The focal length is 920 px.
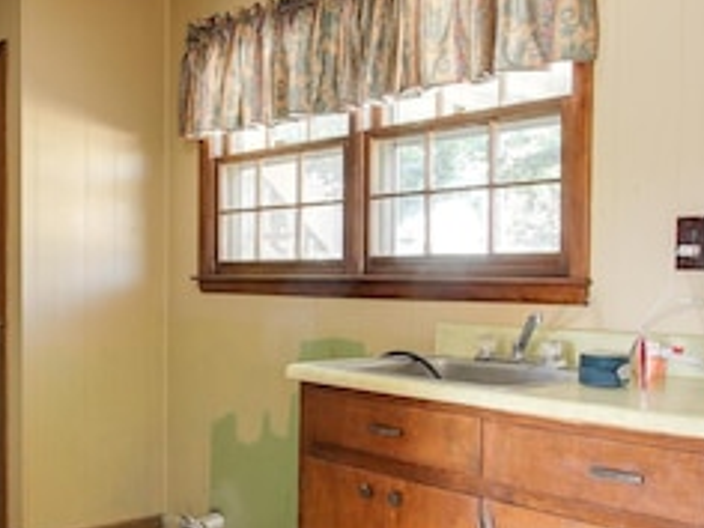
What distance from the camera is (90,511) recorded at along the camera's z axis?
12.6 feet

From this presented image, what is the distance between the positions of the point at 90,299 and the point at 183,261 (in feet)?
1.47

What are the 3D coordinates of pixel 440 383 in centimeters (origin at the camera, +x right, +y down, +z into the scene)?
(19, 28, 217)

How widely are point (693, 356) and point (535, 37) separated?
3.10 feet

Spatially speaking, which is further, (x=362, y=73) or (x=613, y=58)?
(x=362, y=73)

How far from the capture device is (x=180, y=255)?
4.07 metres

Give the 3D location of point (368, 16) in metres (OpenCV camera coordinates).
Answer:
(0.04, -0.82, 3.16)

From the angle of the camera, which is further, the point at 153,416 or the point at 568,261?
the point at 153,416

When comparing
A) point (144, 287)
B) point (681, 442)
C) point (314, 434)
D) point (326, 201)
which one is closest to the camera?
point (681, 442)

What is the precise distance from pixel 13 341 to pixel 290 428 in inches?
49.0

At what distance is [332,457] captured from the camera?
241 centimetres

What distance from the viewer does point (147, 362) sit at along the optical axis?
4.07m

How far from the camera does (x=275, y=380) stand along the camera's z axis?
3.57 metres

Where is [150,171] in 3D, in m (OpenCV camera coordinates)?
(-0.92, -0.42, 4.09)

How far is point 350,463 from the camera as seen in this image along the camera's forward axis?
237 cm

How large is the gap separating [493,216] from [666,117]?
0.59 meters

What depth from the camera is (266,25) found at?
11.6 feet

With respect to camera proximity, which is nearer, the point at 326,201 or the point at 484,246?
the point at 484,246

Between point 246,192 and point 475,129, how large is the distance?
47.0 inches

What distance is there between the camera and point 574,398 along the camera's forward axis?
1960 mm

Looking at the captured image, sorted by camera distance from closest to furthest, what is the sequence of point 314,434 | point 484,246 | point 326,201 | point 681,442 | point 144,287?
point 681,442 → point 314,434 → point 484,246 → point 326,201 → point 144,287

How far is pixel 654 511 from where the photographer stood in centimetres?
181

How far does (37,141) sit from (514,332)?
214 centimetres
